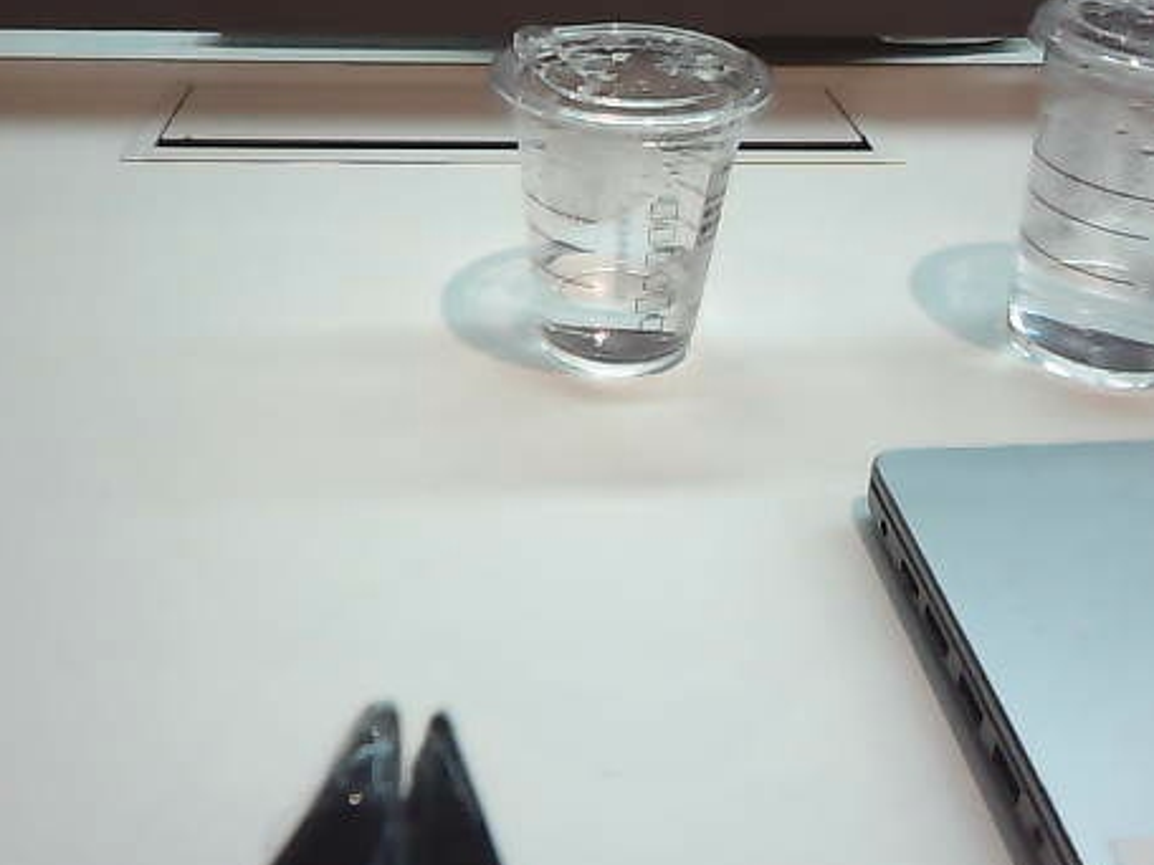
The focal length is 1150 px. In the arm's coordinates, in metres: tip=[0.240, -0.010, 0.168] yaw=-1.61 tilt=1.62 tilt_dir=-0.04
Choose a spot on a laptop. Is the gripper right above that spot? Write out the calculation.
Laptop: pixel (1109, 651)
Going straight down, the gripper lands: below the image
Error right in the image ≈ 0.149 m
Error up in the image ≈ 0.146 m
Image right, in the arm's axes = (cos(yaw), sin(yaw)) = (cos(-1.61), sin(-1.61)) = (-0.039, -0.999)
Image up, in the arm's axes = (-sin(yaw), cos(yaw)) = (0.999, -0.039)
Move = error right · image right + error up · image up = 0.149 · (-0.039, -0.999) + 0.146 · (0.999, -0.039) = (0.140, -0.155) m
Goal = tip + move = (0.240, -0.010) + (0.140, -0.155) = (0.380, -0.165) m
Distance to move = √(0.140² + (-0.155)²) = 0.209 m
Lined up (within 0.02 m)? 0.209 ≥ 0.02, so no
